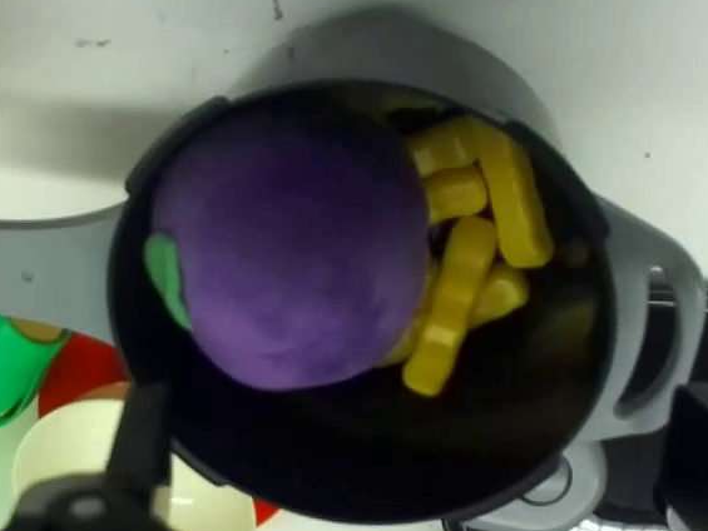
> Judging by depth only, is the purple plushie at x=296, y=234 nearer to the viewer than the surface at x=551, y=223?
Yes.
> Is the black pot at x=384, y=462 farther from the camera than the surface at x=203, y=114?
Yes.
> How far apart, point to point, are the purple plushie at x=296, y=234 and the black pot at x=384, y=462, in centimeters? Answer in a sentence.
The segment joining the purple plushie at x=296, y=234 and the black pot at x=384, y=462 has a length of 8 centimeters.
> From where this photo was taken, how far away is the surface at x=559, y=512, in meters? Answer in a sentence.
In camera coordinates, the surface at x=559, y=512 has a depth of 0.28 meters.
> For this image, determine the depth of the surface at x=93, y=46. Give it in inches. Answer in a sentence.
The depth of the surface at x=93, y=46 is 11 inches.
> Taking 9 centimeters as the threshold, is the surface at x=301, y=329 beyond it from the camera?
Yes.
